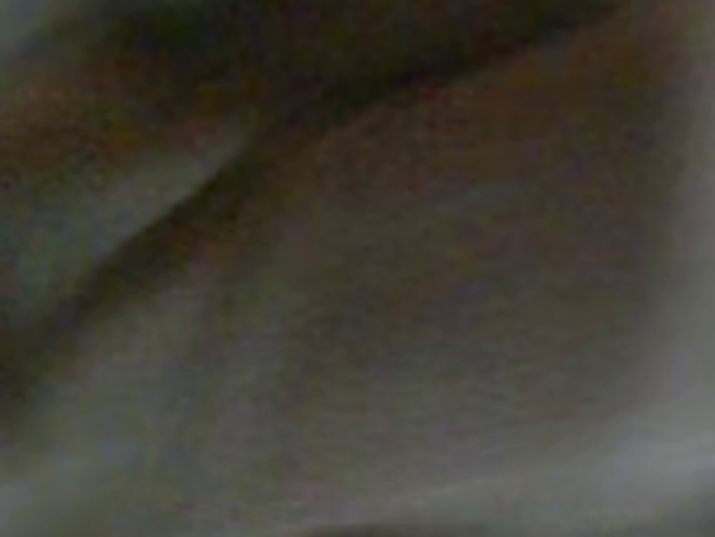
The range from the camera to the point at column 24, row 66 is 6.6 in.
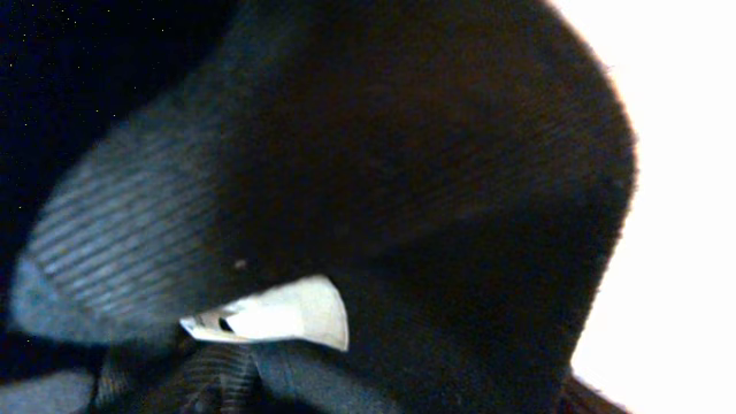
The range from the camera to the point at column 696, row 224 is 2.8 in.
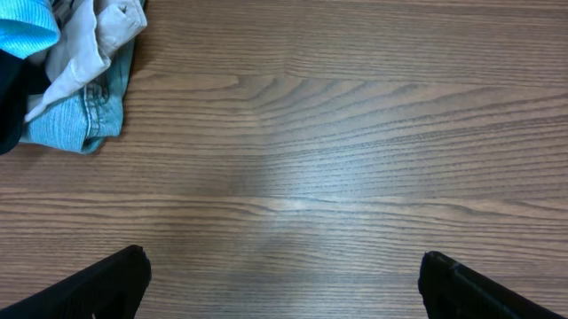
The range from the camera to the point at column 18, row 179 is 10.7 in.
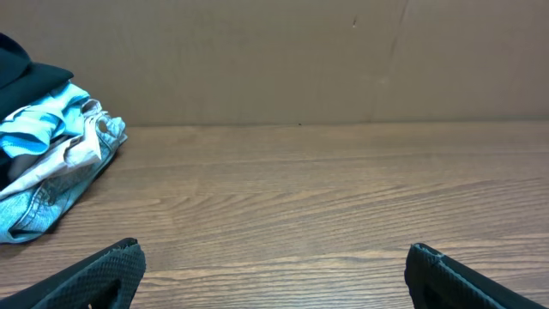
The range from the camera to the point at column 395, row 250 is 12.9 in.
